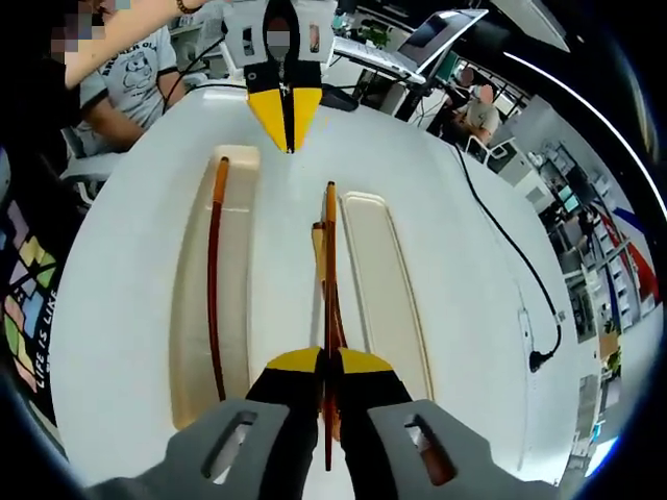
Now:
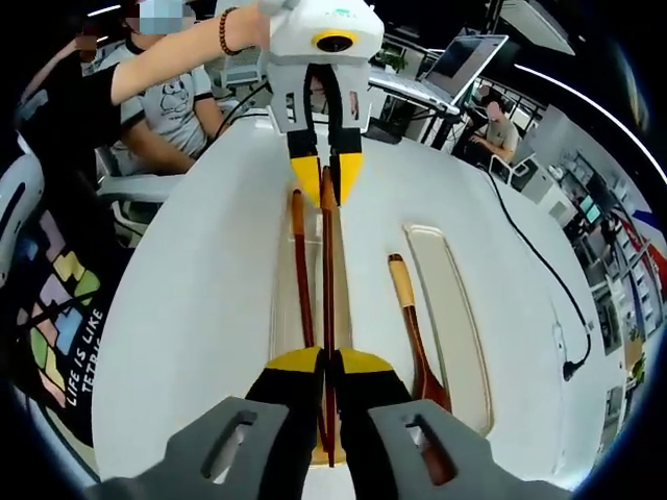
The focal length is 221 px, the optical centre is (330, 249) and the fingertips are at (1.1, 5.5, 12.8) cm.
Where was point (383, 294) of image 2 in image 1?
[303, 269]
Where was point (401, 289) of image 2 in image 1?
[320, 260]
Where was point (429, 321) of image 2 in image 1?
[355, 297]
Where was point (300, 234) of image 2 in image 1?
[218, 202]
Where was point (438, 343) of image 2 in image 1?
[364, 321]
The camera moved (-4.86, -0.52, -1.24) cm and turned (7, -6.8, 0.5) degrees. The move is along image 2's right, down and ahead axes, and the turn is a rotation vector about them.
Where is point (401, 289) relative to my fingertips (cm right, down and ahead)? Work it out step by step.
Same point in image 1: (320, 260)
Lens distortion: too large to triangulate
Depth: about 18.6 cm
Right of the camera: about 6.3 cm
Down from the camera: about 3.5 cm
Offset = (right, down, depth) - fingertips = (6.3, 3.5, 18.6) - (1.1, 5.5, 12.8) = (5.2, -2.0, 5.8) cm
Between the fingers? no
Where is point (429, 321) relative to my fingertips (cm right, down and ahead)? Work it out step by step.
Same point in image 1: (355, 297)
Lens distortion: too large to triangulate
Depth: about 17.6 cm
Right of the camera: about 8.9 cm
Down from the camera: about 6.5 cm
Offset = (right, down, depth) - fingertips = (8.9, 6.5, 17.6) - (1.1, 5.5, 12.8) = (7.8, 1.0, 4.8) cm
Between the fingers? no
